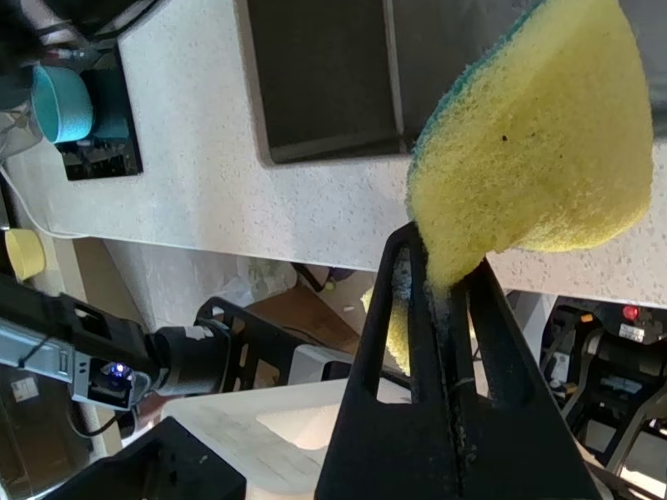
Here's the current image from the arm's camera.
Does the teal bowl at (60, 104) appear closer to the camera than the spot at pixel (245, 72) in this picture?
No

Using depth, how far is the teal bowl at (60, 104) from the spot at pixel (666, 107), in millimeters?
795 millimeters

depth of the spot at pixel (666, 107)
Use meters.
0.454 meters

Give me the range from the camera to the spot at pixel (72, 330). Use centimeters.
57.0 centimeters

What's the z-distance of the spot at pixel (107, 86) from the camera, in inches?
32.7 inches

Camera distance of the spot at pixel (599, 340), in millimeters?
1033 millimeters

